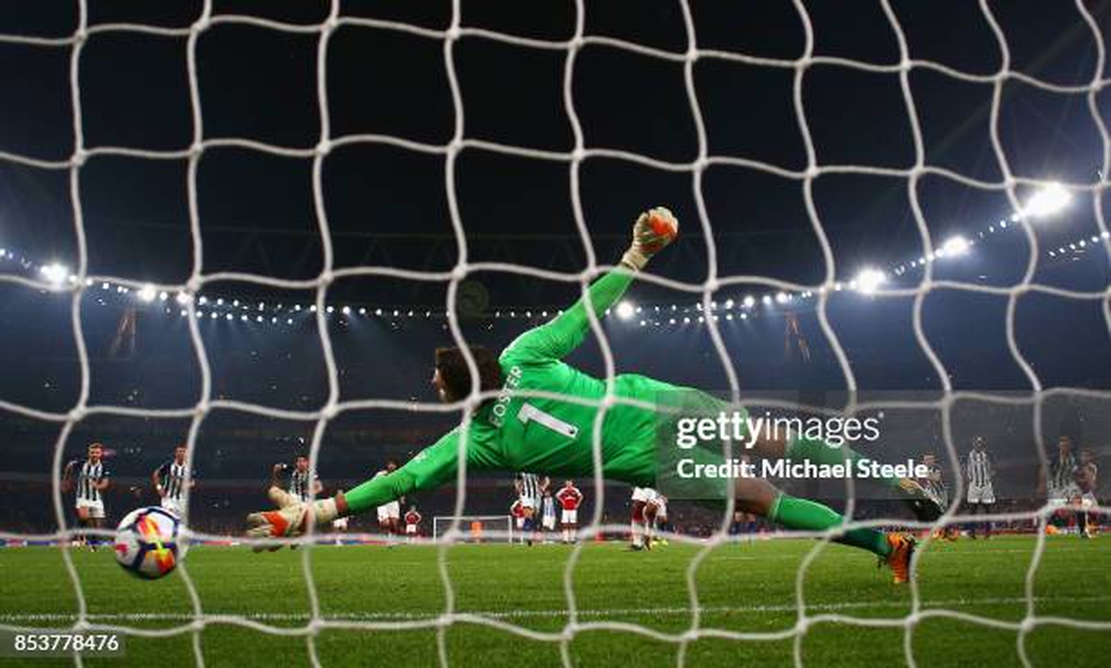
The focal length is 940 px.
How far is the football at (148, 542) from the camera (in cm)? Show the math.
Edge pixels: (149, 505), (149, 580)
True span ≈ 27.1 cm
Span in the image = 580 - 505 = 75 px
Distance from the camera = focal length · true span / span in the image = 940 · 27.1 / 75 = 339.7 cm
